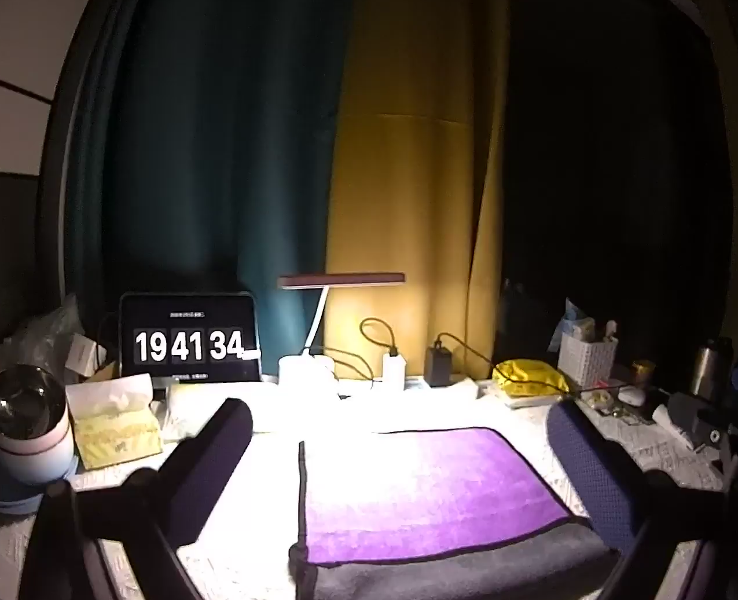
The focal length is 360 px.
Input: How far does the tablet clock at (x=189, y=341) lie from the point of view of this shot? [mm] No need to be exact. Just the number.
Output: 535
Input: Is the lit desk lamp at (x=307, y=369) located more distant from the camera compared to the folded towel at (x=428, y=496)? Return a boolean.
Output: true
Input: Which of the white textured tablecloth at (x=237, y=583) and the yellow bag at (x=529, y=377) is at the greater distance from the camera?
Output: yellow bag
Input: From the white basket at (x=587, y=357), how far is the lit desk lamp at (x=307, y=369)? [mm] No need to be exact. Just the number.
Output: 522
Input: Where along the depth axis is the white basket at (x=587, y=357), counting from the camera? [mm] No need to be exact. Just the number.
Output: 584
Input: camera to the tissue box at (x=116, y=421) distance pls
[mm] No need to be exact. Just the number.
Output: 337
